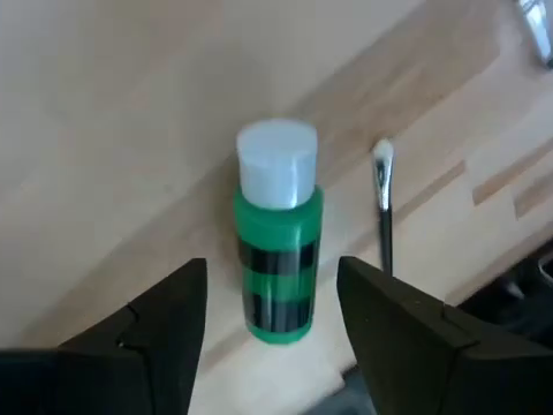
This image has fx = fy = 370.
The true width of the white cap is 1.0 inches.
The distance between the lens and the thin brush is 7.4 inches.
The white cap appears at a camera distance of 4.5 inches.
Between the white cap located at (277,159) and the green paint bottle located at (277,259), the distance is 1.4 inches.
